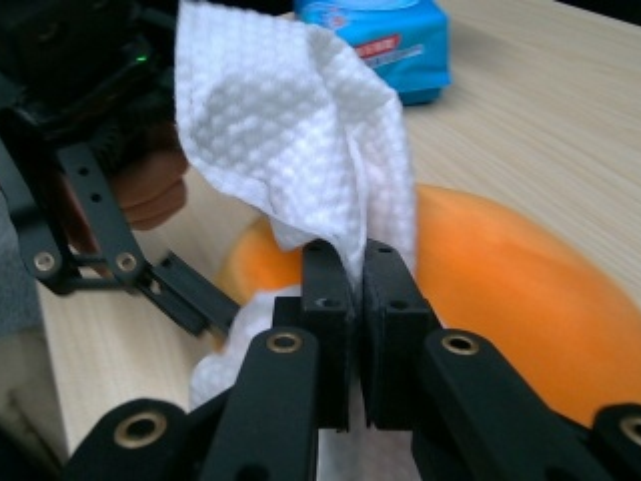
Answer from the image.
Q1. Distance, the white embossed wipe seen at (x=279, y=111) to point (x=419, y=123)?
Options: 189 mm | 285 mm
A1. 285 mm

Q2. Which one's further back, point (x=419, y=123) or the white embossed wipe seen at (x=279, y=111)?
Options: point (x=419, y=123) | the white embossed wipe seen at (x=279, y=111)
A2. point (x=419, y=123)

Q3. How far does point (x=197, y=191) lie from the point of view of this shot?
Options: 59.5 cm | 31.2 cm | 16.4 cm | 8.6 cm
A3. 31.2 cm

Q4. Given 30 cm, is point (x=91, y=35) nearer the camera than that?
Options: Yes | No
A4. Yes

